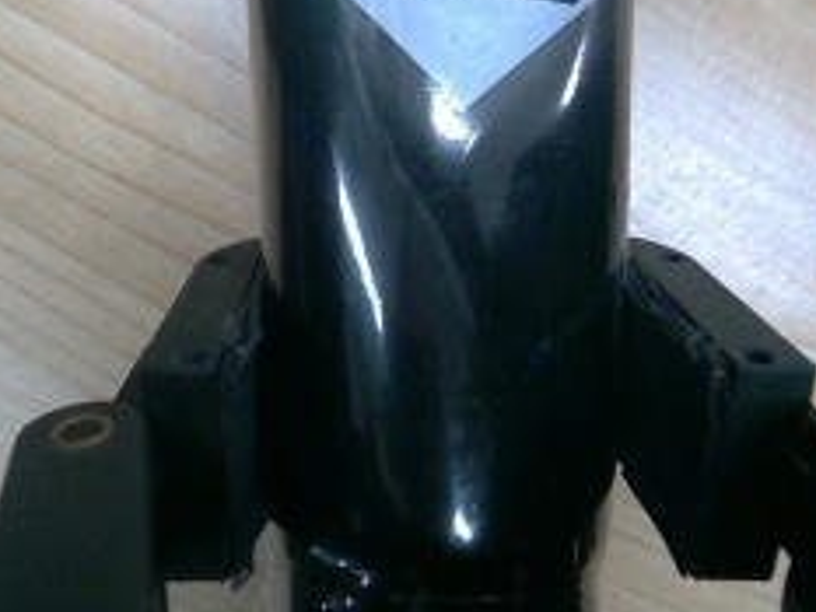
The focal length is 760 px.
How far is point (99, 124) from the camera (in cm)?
13.9
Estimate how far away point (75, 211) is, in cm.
13.9
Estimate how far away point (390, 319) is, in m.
0.074
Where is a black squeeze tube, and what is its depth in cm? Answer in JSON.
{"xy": [443, 159], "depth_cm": 7.3}
